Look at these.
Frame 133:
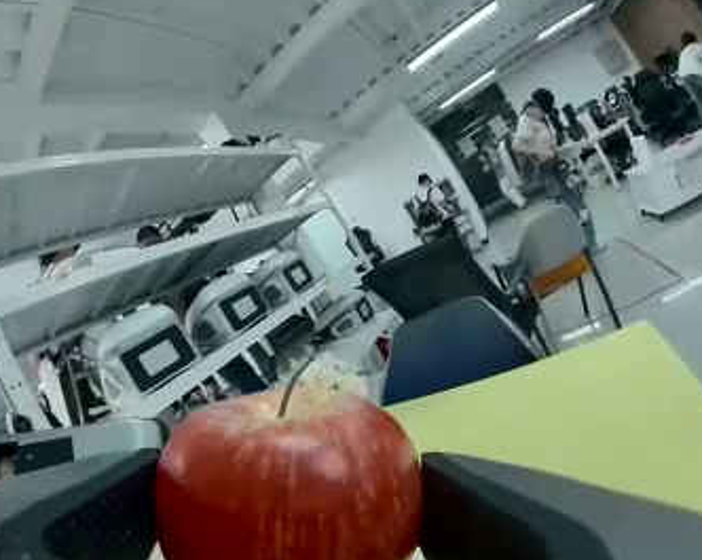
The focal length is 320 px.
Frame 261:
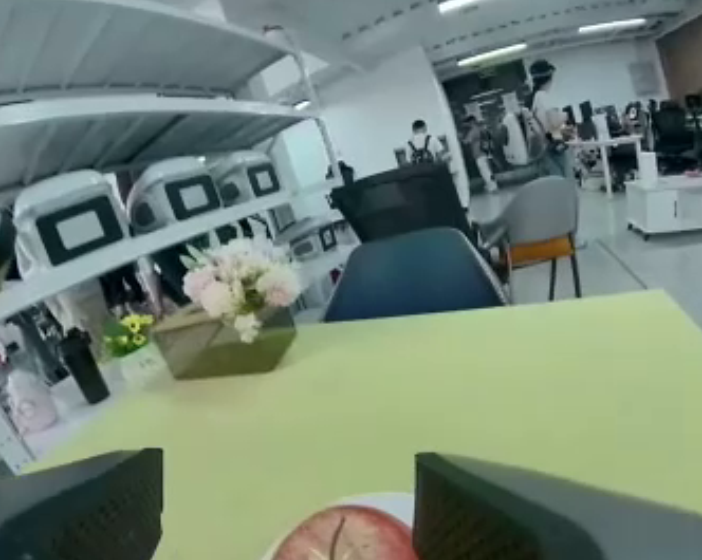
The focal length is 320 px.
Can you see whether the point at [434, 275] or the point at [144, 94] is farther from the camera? point at [144, 94]
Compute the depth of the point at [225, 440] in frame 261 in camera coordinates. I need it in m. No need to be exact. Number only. 0.3
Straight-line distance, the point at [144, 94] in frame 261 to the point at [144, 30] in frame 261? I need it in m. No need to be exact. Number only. 0.5
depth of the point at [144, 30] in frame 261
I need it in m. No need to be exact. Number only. 0.9
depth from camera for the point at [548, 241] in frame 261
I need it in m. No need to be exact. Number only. 1.4
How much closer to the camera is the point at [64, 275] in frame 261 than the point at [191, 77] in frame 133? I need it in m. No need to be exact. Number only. 1.5
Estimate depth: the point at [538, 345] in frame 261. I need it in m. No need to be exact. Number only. 0.3
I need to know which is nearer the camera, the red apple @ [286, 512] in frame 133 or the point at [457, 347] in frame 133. red apple @ [286, 512] in frame 133
